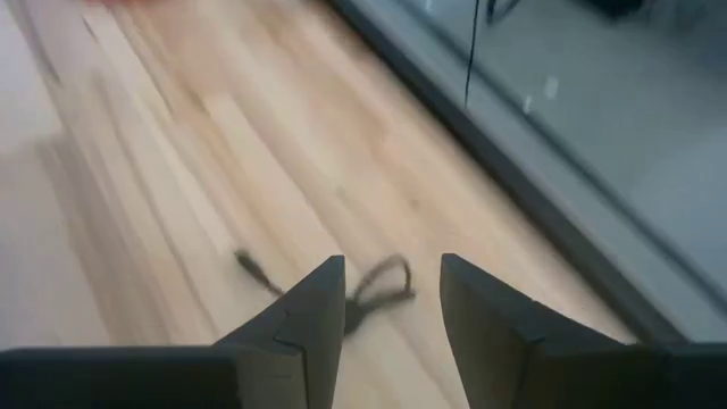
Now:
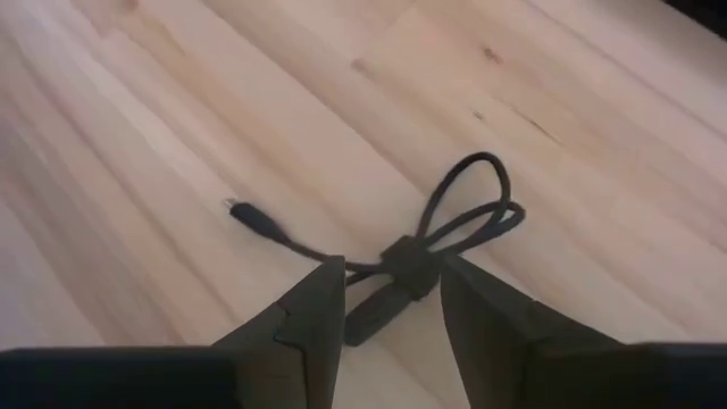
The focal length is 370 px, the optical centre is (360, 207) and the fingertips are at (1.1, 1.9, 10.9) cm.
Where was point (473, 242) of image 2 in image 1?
[383, 309]
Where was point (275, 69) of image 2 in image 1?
[288, 179]
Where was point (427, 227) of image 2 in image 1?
[360, 295]
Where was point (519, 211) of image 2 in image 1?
[413, 296]
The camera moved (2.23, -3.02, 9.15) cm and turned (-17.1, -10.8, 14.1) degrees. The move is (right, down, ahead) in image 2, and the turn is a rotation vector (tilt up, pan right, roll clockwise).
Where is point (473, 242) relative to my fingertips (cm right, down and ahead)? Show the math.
Same point in image 1: (383, 309)
Lens distortion: small
Without the rotation = (383, 309) rotated by (17.1, 10.8, -14.1) degrees = (463, 181)
Disparity in y = 181 - 242 = -61 px
Pixels from centre = 181 - 207 = -26 px
Depth = (focal length * move down - pixels from centre * move ahead) / disparity = (370 * (-3.02) - (-26) * 9.15) / (-61) = (-1117.4 - (-237.9)) / (-61) = -879.5 / (-61) = 14.4 cm
Right of the camera = (x - centre x) * depth / focal length = (473 - 360) * 14.4 / 370 = 4.4 cm
Down from the camera = (y - centre y) * depth / focal length = (242 - 207) * 14.4 / 370 = 1.4 cm
From the fingertips = (right, down, depth) - fingertips = (4.4, 1.4, 14.4) - (1.1, 1.9, 10.9) = (3.3, -0.5, 3.5) cm
Between the fingers? no
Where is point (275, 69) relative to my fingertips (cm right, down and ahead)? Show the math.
Same point in image 1: (288, 179)
Lens distortion: small
Without the rotation = (288, 179) rotated by (17.1, 10.8, -14.1) degrees = (337, 76)
Disparity in x = 337 - 275 = 62 px
Pixels from centre = 337 - 360 = -23 px
Depth = (focal length * move right - pixels from centre * move ahead) / disparity = (370 * 2.23 - (-23) * 9.15) / 62 = (825.1 - (-210.45)) / 62 = 1035.55 / 62 = 16.7 cm
Right of the camera = (x - centre x) * depth / focal length = (275 - 360) * 16.7 / 370 = -3.8 cm
Down from the camera = (y - centre y) * depth / focal length = (69 - 207) * 16.7 / 370 = -6.2 cm
From the fingertips = (right, down, depth) - fingertips = (-3.8, -6.2, 16.7) - (1.1, 1.9, 10.9) = (-4.9, -8.1, 5.8) cm
Between the fingers? no
